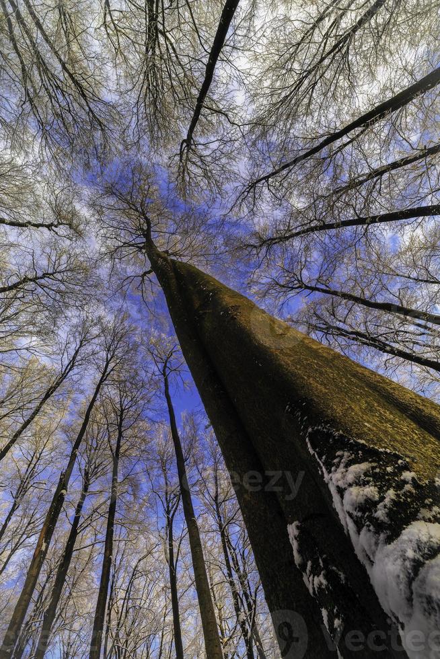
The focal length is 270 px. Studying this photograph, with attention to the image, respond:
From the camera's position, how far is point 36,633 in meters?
10.7

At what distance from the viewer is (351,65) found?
399 centimetres

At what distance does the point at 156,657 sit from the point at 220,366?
21201 millimetres

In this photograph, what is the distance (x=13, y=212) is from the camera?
6320 millimetres

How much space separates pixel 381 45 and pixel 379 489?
5536 millimetres

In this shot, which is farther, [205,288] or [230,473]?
[205,288]

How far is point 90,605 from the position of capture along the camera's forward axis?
14406 mm

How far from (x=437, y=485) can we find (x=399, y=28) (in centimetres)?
547

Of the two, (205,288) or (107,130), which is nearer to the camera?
(205,288)

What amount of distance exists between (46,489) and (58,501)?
160 inches

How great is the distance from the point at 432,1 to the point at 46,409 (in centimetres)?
1182

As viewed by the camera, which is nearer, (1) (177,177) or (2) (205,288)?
(2) (205,288)

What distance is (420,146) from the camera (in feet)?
14.1

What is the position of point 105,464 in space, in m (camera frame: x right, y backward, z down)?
(-3.40, -7.97, 4.05)

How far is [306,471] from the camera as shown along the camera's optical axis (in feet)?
4.09

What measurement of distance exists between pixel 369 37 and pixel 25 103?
18.0 feet

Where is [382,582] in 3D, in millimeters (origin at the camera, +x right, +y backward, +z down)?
(461, -757, 716)

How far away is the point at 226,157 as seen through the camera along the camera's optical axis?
18.4ft

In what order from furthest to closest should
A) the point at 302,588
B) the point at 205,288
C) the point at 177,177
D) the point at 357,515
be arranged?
the point at 177,177 → the point at 205,288 → the point at 302,588 → the point at 357,515

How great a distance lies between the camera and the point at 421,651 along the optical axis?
648mm

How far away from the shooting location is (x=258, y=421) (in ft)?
5.26

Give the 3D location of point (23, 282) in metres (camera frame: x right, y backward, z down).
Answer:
(-4.88, -6.61, -1.16)

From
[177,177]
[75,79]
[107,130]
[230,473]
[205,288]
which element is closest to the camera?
[230,473]
